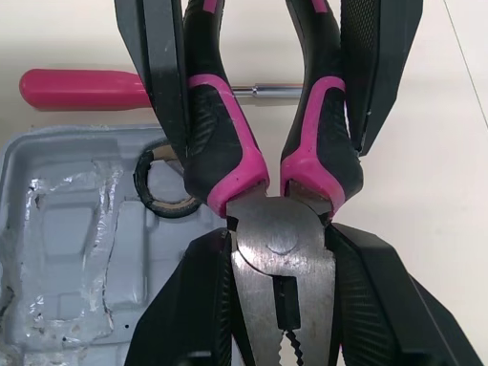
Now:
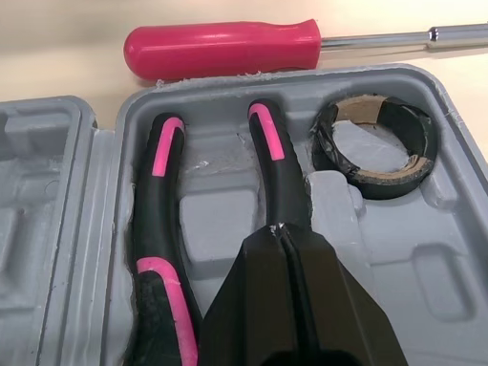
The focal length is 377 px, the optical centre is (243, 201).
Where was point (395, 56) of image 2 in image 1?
hidden
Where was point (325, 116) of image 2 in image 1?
[141, 160]
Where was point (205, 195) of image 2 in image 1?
[60, 209]
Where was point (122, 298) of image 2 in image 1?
out of view
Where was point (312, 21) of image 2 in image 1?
hidden
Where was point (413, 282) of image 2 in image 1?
hidden
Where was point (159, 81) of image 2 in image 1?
[40, 112]
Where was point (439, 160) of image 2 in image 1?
hidden
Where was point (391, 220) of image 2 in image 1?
[174, 232]
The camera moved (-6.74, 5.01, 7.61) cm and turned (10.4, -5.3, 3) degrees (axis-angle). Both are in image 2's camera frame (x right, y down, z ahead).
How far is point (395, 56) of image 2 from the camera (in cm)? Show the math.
Same point in image 1: hidden, so can't triangulate
Estimated depth ≈ 19.0 cm
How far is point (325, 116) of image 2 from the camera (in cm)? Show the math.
Same point in image 1: (141, 160)
Lens distortion: small
Without the rotation = (141, 160) rotated by (-10.4, 5.3, -3) degrees = (178, 233)
Disparity in x = 178 - 325 = -147 px
Pixels from centre = 178 - 243 = -65 px
Depth = (focal length · move right - pixels from centre · move ahead) / disparity = (377 · (-6.74) - (-65) · 7.61) / (-147) = (-2540.98 - (-494.65)) / (-147) = -2046.33 / (-147) = 13.9 cm
